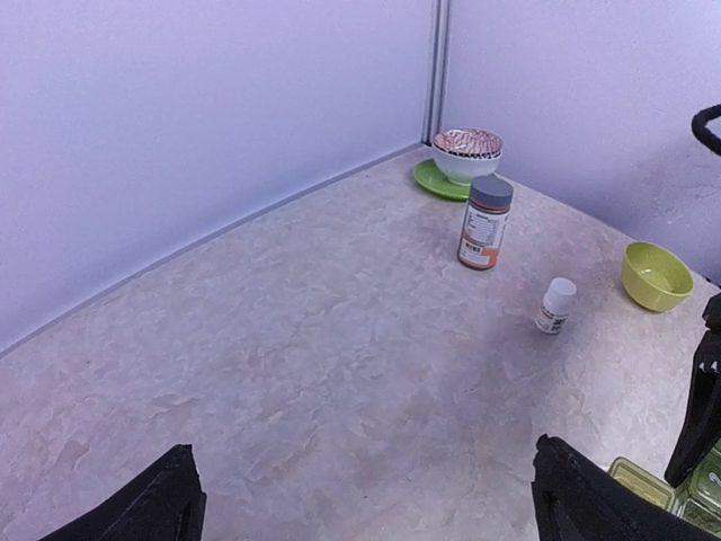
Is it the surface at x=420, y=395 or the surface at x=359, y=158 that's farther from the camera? The surface at x=359, y=158
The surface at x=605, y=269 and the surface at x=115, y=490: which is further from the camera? The surface at x=605, y=269
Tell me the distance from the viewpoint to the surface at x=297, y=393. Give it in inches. 13.8 inches
